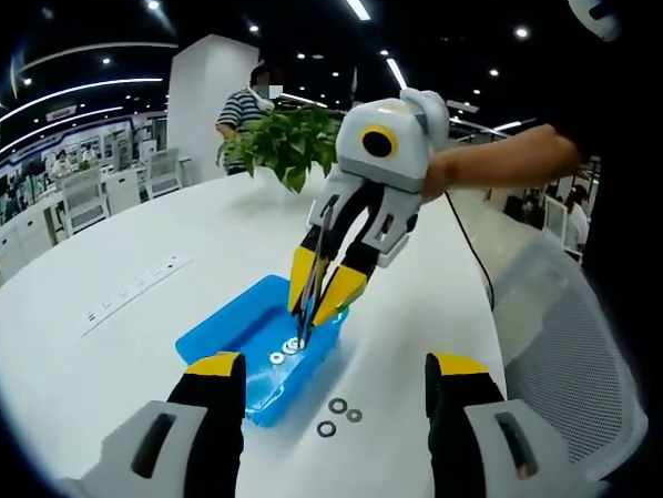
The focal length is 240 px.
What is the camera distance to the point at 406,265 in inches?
18.56

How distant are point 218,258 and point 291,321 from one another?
0.229 metres

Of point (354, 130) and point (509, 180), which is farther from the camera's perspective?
point (509, 180)

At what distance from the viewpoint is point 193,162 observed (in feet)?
8.545

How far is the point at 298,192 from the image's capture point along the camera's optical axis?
684mm

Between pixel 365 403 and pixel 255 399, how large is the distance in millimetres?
114

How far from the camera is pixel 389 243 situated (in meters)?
0.172

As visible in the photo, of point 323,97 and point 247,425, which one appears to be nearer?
point 247,425

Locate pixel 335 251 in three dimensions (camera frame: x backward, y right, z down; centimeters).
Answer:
(-19.4, 0.3, 0.2)

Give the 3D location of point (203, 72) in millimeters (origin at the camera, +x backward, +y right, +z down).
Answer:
(-2109, -1718, -2358)

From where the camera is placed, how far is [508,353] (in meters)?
0.304

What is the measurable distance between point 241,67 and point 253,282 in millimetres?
3715

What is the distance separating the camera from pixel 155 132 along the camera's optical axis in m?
3.162

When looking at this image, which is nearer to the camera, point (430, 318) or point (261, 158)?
point (430, 318)

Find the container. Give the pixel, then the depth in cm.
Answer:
(235, 333), 26.2 cm

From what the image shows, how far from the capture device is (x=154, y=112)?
2992 mm

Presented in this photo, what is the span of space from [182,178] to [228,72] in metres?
1.669

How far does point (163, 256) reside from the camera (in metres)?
0.415
